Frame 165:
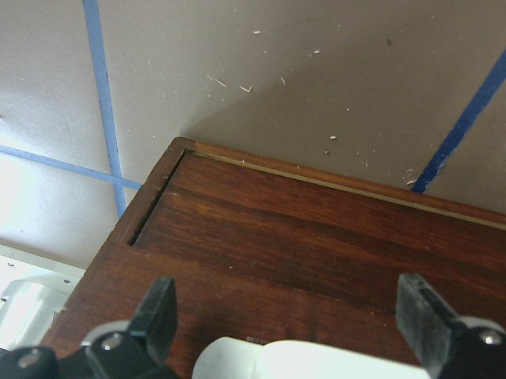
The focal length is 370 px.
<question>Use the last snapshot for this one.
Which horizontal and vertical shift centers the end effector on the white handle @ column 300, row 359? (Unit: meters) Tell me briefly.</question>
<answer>0.008 metres right and 0.041 metres down in the gripper frame.</answer>
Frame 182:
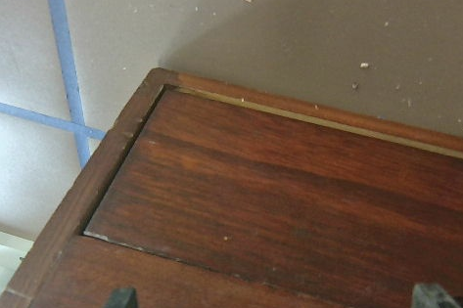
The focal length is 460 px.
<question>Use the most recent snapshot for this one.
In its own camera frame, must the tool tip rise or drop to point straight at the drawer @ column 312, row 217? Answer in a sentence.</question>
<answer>I'd say up.</answer>
